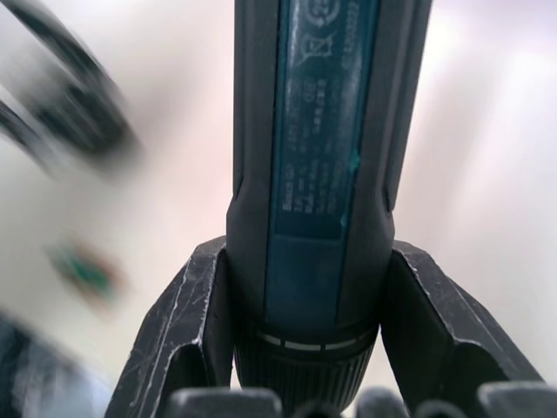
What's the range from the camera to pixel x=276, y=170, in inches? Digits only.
2.3

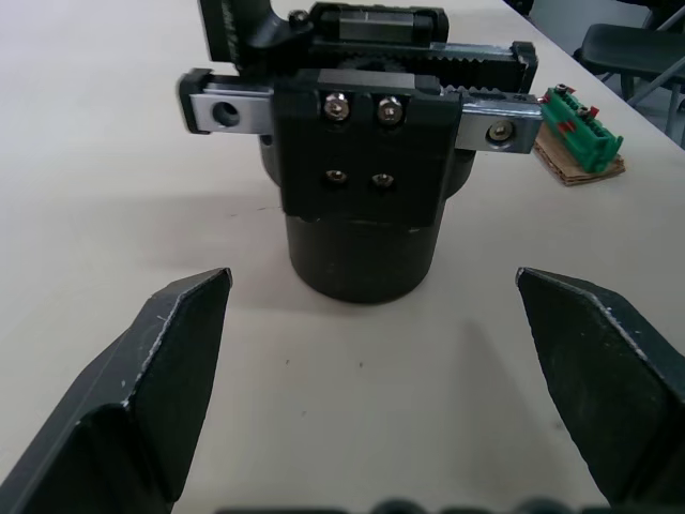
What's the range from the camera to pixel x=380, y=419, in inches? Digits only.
3.9

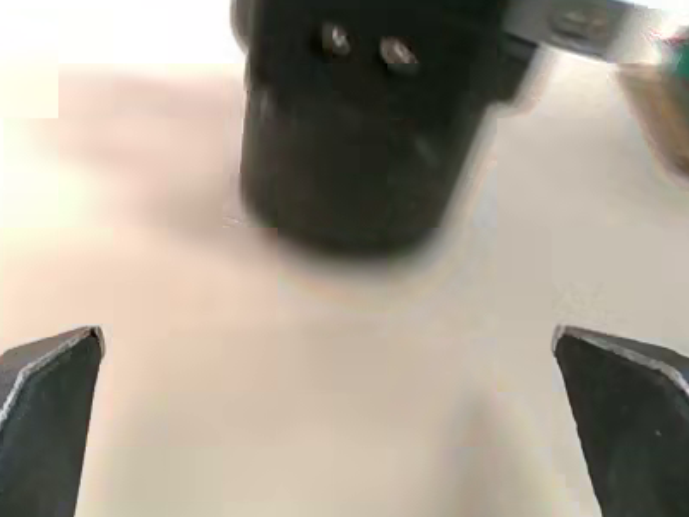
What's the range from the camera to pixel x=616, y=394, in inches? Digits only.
3.5

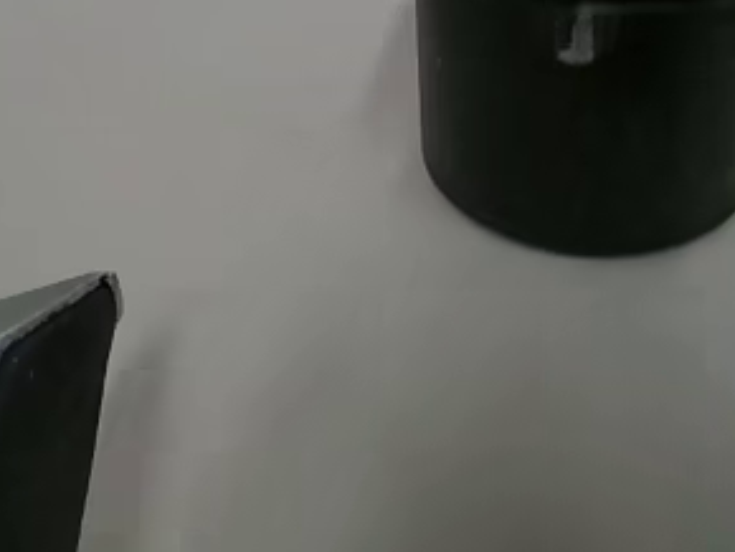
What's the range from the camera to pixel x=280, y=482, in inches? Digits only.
4.4

